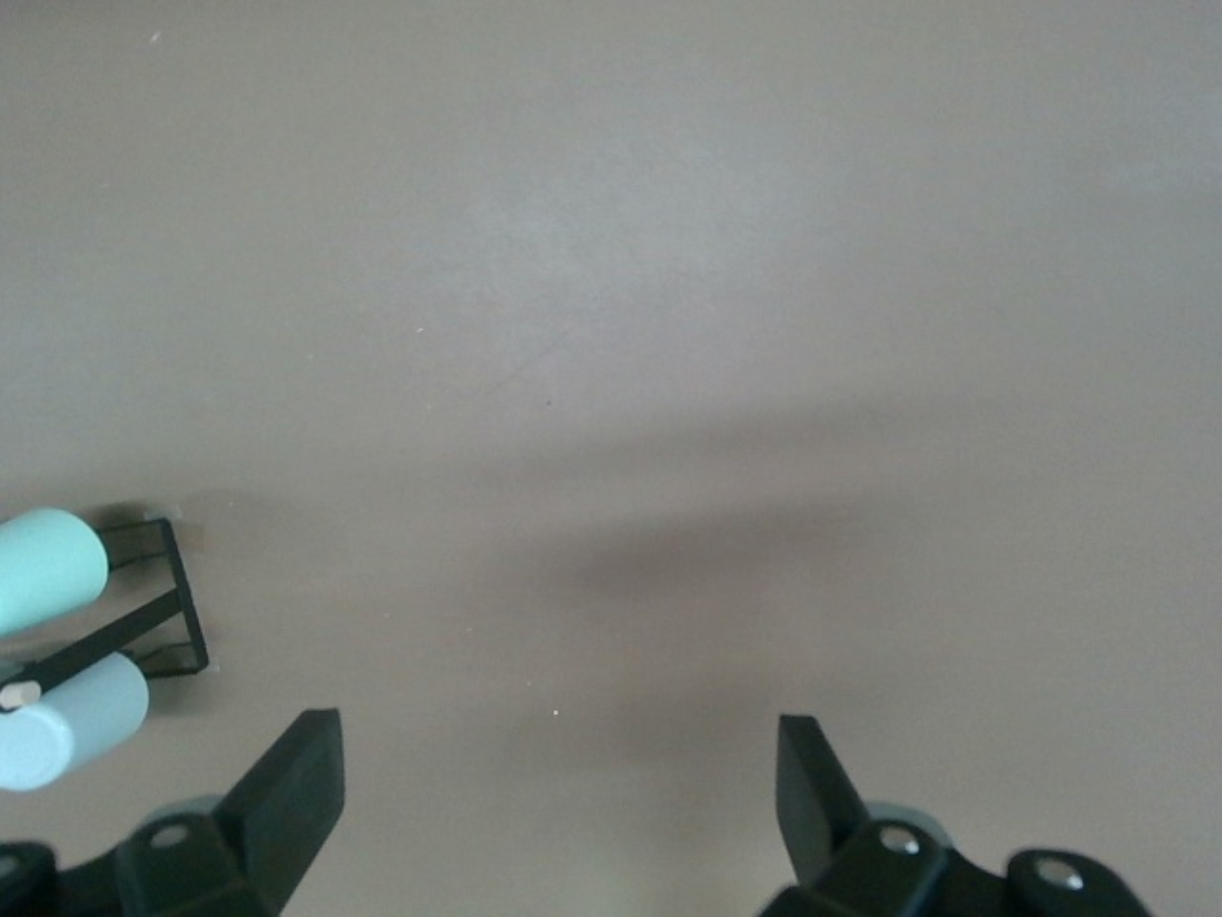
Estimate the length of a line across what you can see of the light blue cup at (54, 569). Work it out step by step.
True size ≈ 7.3 cm
Endpoints: (54, 509), (54, 616)
Size in pixels = 616 − 509 = 107 px
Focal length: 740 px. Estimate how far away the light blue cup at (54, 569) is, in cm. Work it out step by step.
Depth = focal length × true size / size in pixels = 740 × 7.3 / 107 = 50.5 cm
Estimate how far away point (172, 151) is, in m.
0.54
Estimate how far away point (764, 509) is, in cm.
57.4
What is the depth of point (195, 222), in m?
0.55
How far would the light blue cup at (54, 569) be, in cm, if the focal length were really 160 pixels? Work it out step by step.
Depth = focal length × true size / size in pixels = 160 × 7.3 / 107 = 10.9 cm
